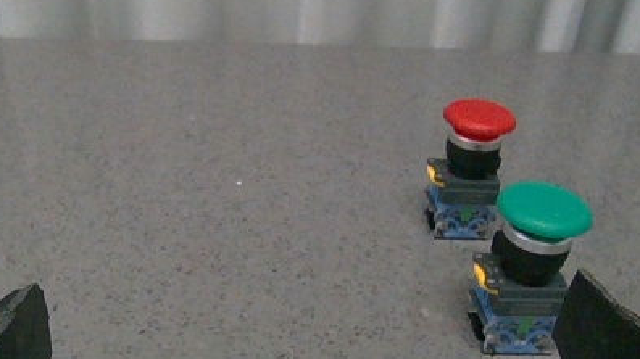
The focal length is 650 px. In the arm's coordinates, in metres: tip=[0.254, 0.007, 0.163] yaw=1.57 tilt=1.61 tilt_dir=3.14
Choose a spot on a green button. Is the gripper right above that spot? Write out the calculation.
Green button: pixel (534, 268)
Going straight down, the gripper lands: below the image
Error right in the image ≈ 0.122 m
Error up in the image ≈ 0.140 m
Image right, in the arm's axes = (cos(yaw), sin(yaw)) = (cos(1.57), sin(1.57)) = (0.001, 1.000)
Image up, in the arm's axes = (-sin(yaw), cos(yaw)) = (-1.000, 0.001)
Move = error right × image right + error up × image up = 0.122 × (0.001, 1.000) + 0.140 × (-1.000, 0.001) = (-0.140, 0.122) m
Goal = tip + move = (0.254, 0.007) + (-0.140, 0.122) = (0.114, 0.129) m
Length of the move = √((-0.140)² + 0.122²) = 0.186 m
Lined up (within 0.02 m)? 0.186 ≥ 0.02, so no
